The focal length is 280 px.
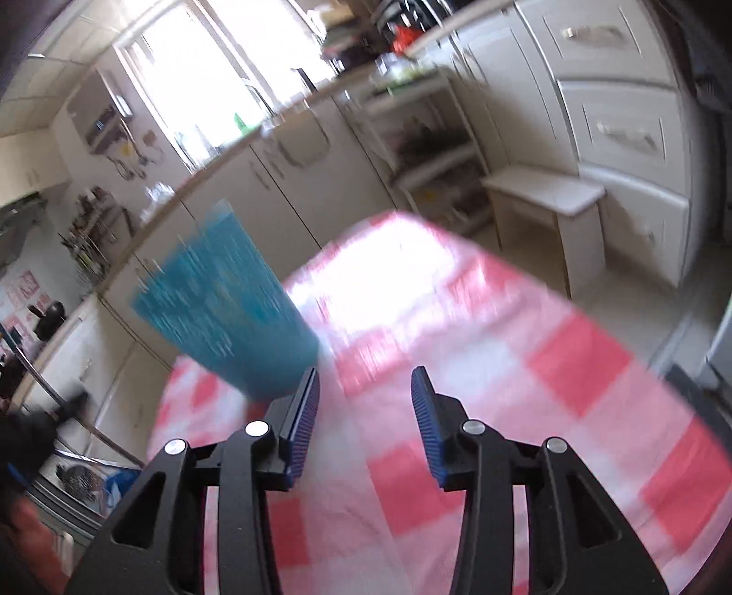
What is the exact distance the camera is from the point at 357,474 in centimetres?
15.5

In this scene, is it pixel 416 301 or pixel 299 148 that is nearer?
pixel 416 301

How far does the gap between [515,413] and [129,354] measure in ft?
5.22

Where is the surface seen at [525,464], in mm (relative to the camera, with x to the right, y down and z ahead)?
(46, 46, 62)

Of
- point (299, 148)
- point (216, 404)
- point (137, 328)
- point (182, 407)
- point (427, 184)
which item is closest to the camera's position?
point (216, 404)

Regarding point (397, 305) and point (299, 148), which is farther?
point (299, 148)

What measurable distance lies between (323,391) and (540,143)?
820 millimetres

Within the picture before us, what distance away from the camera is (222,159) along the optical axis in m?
0.89

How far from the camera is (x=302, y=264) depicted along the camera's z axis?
1200 millimetres

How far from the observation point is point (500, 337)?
0.17m

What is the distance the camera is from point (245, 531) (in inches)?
1.54

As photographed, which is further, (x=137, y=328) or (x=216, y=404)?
(x=137, y=328)

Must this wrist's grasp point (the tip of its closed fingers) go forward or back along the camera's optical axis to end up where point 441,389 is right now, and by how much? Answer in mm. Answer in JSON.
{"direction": "forward", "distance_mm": 42}

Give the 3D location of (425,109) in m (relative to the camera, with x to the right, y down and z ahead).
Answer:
(0.236, -0.794, 0.918)

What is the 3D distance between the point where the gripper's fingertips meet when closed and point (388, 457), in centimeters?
6.3

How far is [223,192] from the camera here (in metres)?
0.95

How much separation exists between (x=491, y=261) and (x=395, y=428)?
162mm

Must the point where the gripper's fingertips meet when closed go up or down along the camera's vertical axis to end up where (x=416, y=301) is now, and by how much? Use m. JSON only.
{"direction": "up", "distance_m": 0.040}

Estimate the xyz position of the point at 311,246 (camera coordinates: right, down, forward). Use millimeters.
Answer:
(-235, -254, 1168)

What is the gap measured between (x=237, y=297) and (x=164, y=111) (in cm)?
184.1

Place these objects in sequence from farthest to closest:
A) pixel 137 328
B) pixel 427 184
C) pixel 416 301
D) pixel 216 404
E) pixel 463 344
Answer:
1. pixel 137 328
2. pixel 427 184
3. pixel 216 404
4. pixel 416 301
5. pixel 463 344

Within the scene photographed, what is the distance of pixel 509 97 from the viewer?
1.801 ft

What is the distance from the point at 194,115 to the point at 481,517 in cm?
191.8

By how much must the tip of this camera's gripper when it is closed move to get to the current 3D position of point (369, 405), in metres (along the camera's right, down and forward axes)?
(0.001, 0.035, 0.063)

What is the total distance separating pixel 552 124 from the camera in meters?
0.48

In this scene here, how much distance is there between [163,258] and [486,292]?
130.1cm

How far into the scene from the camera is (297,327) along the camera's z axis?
0.25 meters
